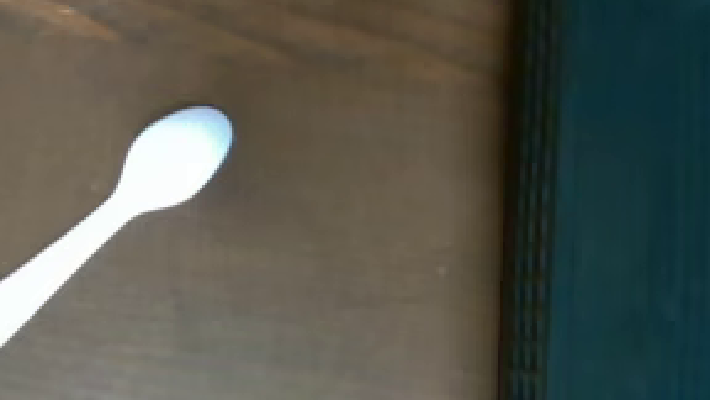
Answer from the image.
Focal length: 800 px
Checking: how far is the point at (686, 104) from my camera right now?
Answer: 37.6 cm
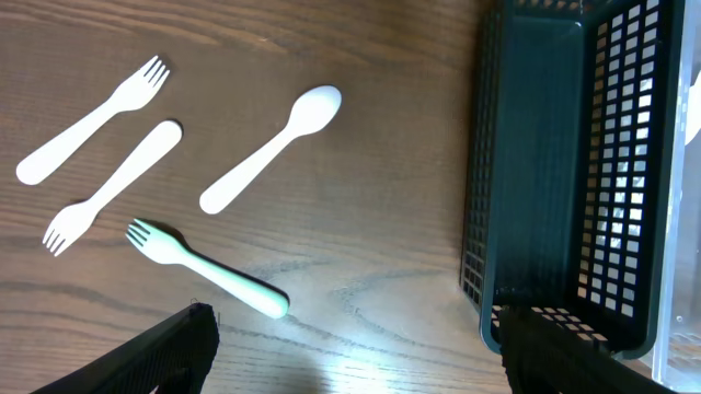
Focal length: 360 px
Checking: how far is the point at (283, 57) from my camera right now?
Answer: 31.9 cm
